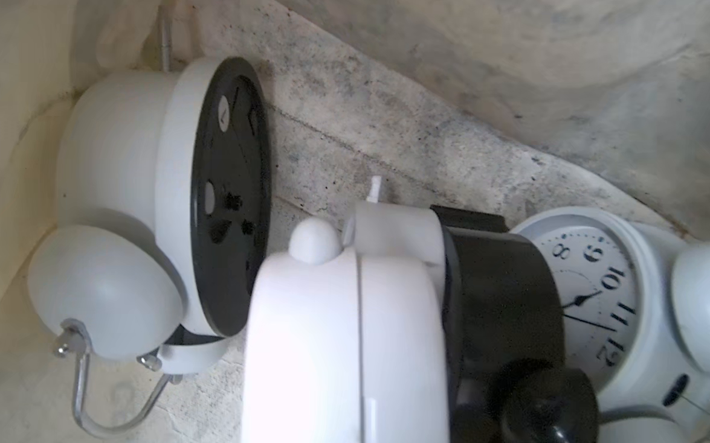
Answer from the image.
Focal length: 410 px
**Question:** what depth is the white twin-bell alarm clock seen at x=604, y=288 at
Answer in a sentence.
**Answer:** The camera is 7.3 inches from the white twin-bell alarm clock seen at x=604, y=288.

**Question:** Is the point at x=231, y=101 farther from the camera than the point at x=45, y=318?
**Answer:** Yes

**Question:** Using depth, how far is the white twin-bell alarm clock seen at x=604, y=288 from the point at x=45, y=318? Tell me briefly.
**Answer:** Approximately 8.8 inches.

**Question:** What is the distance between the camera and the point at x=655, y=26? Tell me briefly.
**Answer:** Close to 4.5 inches.

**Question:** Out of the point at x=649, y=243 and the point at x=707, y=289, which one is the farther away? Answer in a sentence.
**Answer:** The point at x=649, y=243, it's more distant.

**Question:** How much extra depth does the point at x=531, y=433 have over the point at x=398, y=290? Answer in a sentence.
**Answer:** It's 2.2 inches deeper.

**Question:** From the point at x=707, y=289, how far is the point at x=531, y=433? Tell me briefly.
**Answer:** Close to 3.2 inches.

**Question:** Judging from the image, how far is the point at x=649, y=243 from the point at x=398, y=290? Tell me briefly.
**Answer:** Best guess: 5.8 inches.

